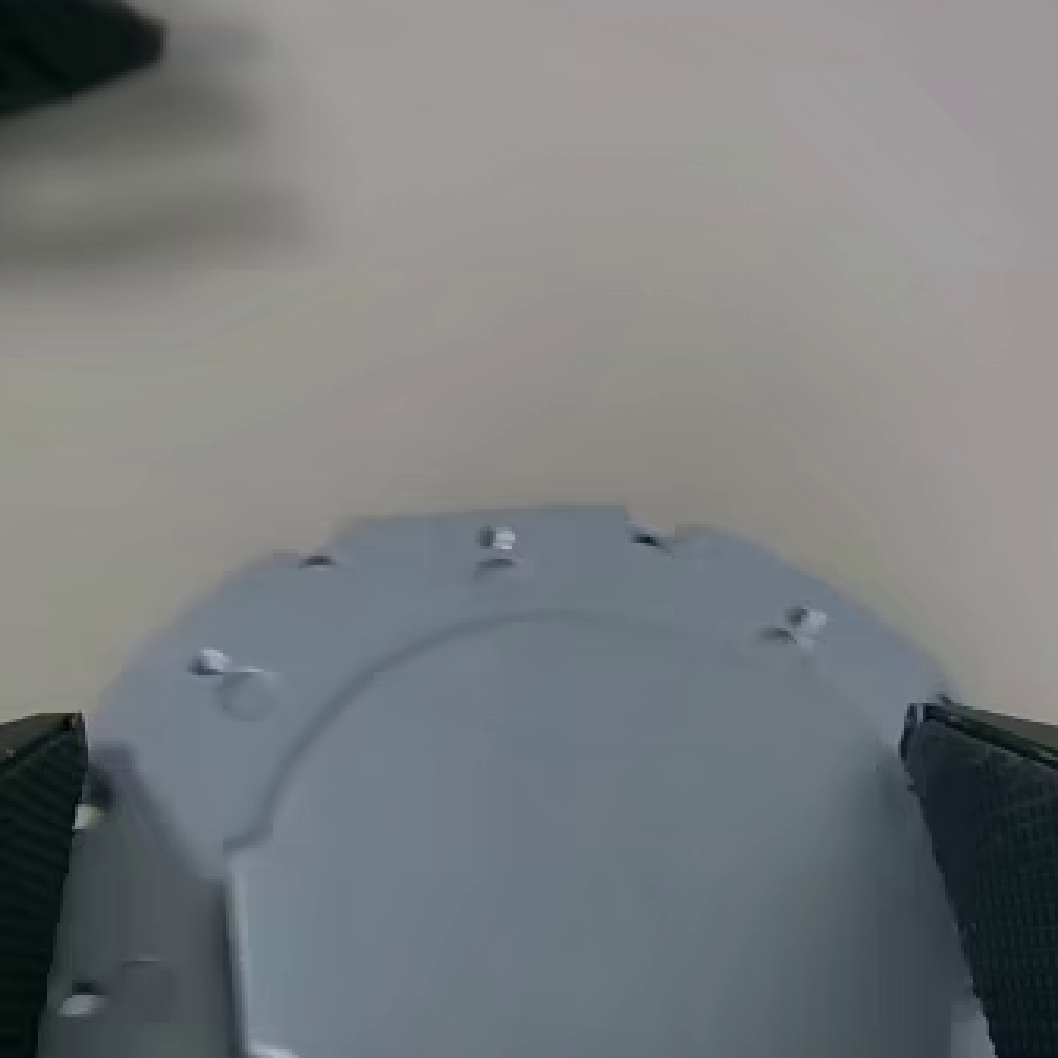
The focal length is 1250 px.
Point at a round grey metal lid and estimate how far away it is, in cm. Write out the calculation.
Position in the image: (594, 949)
Endpoints: (236, 980), (948, 947)
Apparent size = sqrt((948 - 236)**2 + (980 - 947)**2) = 713 px
Actual size ~ 5.2 cm
Depth = focal length * actual size / apparent size = 1250 * 5.2 / 713 = 9.1 cm
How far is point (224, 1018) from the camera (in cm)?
8.6
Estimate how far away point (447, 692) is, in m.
0.102
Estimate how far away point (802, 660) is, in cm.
10.6
